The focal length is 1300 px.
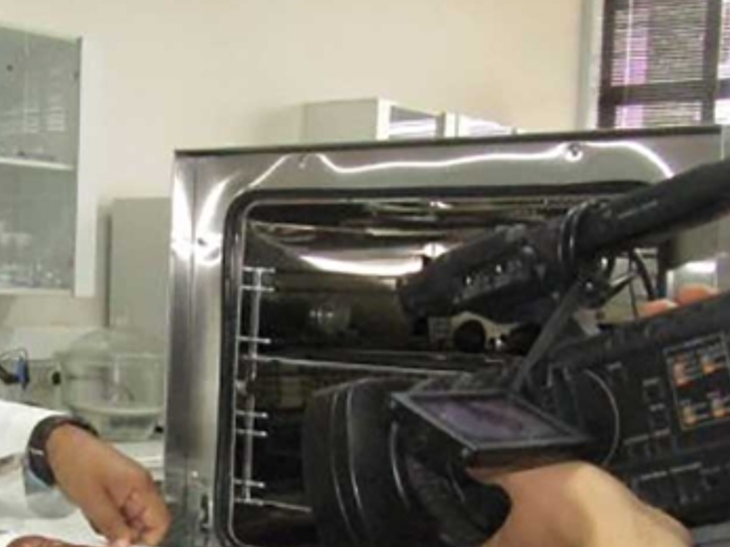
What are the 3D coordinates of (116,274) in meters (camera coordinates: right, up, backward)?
(-0.72, 0.00, -3.69)

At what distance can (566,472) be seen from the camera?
82cm

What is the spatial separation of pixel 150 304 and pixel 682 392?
2792 mm

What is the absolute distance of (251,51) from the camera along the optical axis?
14.1 ft

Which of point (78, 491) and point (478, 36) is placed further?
point (478, 36)

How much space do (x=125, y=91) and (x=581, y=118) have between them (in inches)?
115

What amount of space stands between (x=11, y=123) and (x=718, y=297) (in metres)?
2.57

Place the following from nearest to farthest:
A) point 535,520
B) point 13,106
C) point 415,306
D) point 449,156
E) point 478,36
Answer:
point 535,520, point 415,306, point 449,156, point 13,106, point 478,36

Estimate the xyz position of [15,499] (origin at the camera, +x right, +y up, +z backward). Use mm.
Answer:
(-458, -298, -1658)

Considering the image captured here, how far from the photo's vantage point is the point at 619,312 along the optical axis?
1.30 metres

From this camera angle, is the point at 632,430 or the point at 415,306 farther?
the point at 415,306

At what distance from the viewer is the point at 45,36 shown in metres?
3.21

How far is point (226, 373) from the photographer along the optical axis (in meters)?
1.52

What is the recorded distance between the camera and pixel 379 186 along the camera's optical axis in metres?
1.39

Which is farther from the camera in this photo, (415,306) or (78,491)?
(78,491)

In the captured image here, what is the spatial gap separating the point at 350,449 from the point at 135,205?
2821 mm

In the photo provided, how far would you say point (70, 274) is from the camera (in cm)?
329

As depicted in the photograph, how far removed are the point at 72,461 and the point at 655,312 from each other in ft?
2.59

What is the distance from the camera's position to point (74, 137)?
3.27 m

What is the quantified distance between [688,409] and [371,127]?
3.40 meters

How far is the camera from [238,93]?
4.26 meters

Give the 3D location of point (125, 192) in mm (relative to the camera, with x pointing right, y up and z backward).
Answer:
(-716, 243, -3817)

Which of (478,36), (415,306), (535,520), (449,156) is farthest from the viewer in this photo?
(478,36)
